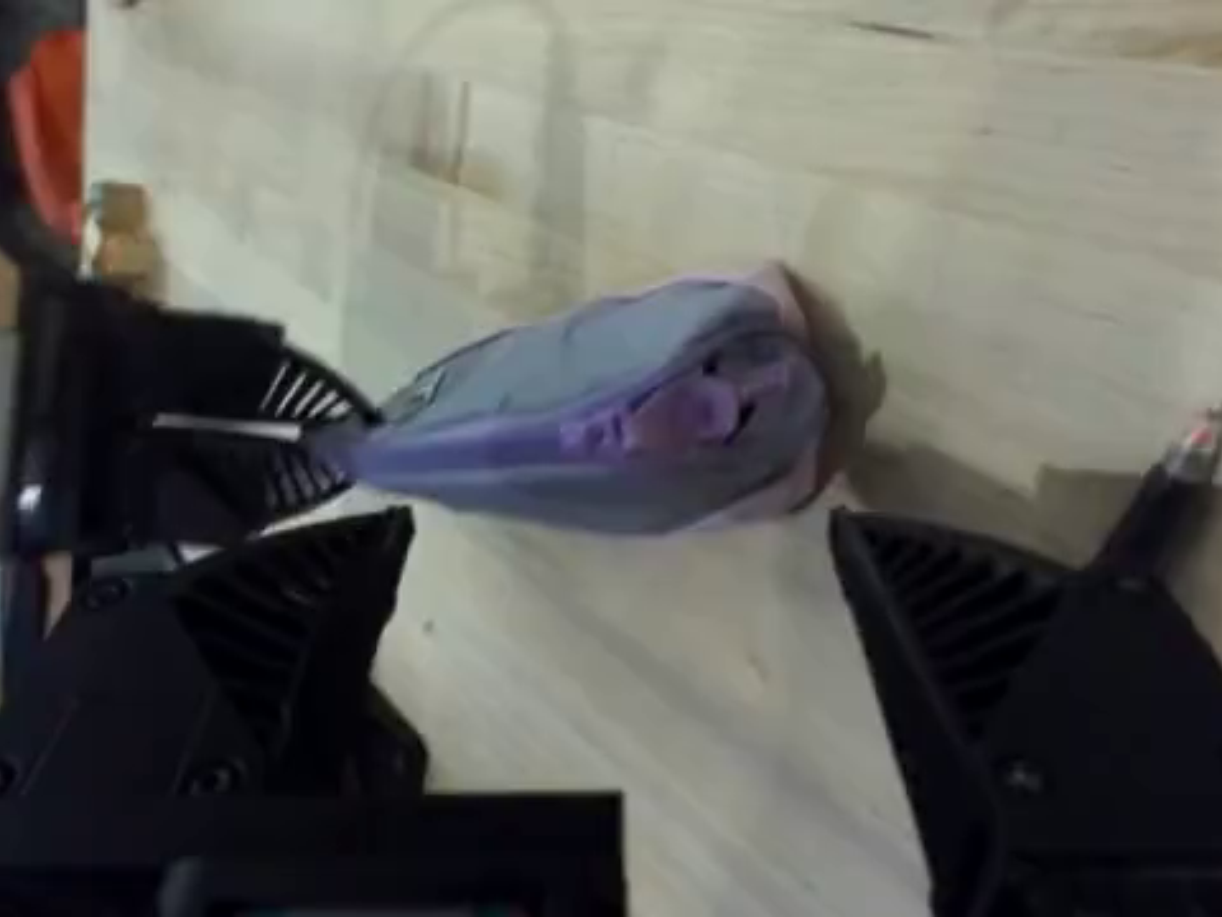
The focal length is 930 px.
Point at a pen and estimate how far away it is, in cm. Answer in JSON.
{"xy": [1177, 472], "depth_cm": 22.5}
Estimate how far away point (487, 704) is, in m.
0.464
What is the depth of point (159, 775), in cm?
10.8
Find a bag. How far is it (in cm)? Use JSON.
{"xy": [602, 419], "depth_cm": 24.9}
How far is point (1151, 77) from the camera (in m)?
0.228
